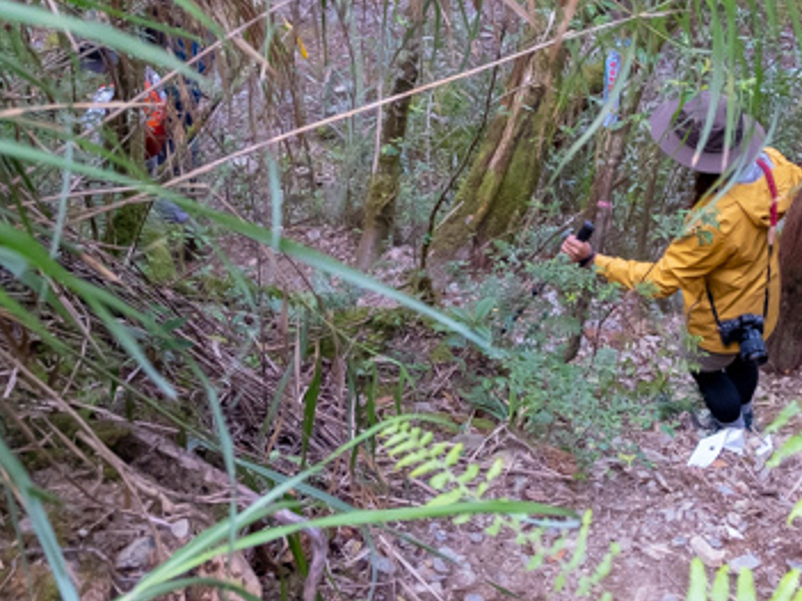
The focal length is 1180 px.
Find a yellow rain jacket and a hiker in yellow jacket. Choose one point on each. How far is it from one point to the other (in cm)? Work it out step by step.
Yellow rain jacket: pixel (720, 257), depth ≈ 407.6 cm
Hiker in yellow jacket: pixel (716, 247), depth ≈ 404.3 cm
Difference in the image plane ≈ 4.1 cm
Depth difference = 407.6 - 404.3 = 3.3 cm
Total distance = √(difference in the image plane² + depth difference²) = √(4.1² + 3.3²) = 5.3 cm
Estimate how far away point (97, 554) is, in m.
2.043
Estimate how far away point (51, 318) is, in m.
2.145
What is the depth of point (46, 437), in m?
2.092
